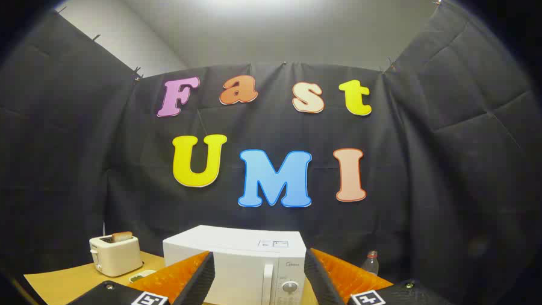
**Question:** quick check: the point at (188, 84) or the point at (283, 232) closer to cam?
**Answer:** point at (283, 232)

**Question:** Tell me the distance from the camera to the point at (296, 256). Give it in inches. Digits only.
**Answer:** 15.8

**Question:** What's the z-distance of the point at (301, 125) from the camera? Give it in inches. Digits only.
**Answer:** 40.0

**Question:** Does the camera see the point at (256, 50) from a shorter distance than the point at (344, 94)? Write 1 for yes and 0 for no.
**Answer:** 0

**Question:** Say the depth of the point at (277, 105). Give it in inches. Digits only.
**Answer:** 41.9

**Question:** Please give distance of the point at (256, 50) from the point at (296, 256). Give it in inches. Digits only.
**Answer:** 105.1

